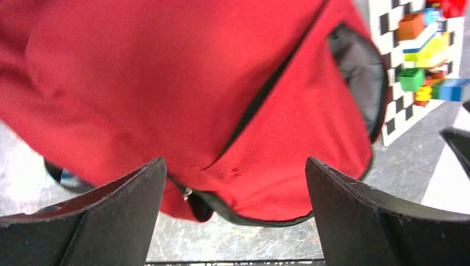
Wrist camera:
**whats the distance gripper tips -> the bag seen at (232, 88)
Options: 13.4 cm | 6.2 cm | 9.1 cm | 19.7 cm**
9.1 cm

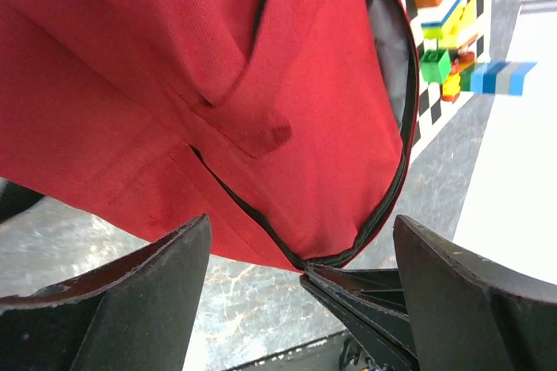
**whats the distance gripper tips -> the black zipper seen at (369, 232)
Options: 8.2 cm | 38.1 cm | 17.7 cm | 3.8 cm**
17.7 cm

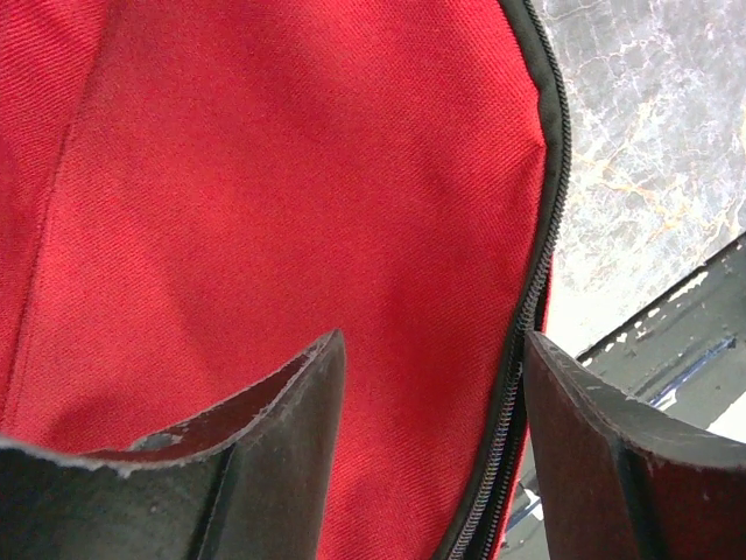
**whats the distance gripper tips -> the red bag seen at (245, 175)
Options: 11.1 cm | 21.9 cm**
11.1 cm

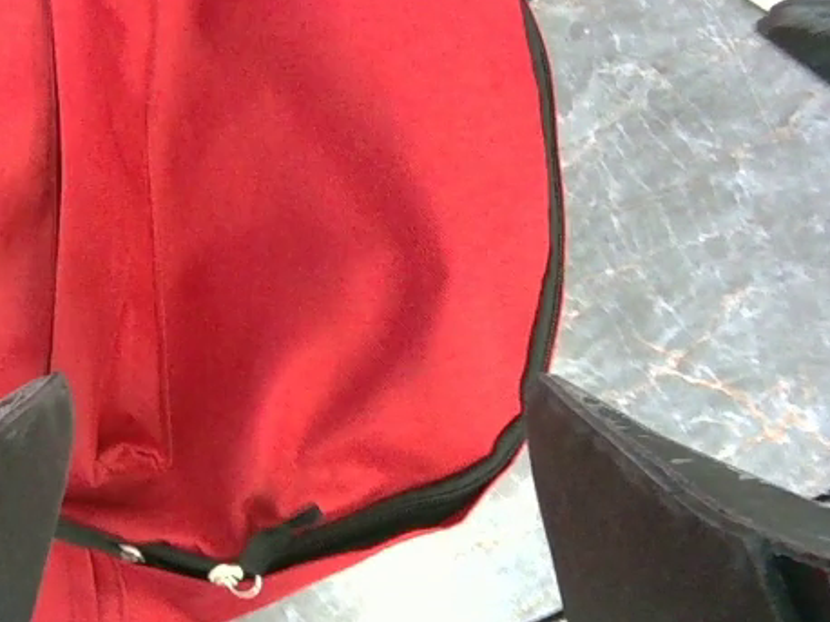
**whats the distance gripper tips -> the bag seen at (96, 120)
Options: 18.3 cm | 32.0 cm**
18.3 cm

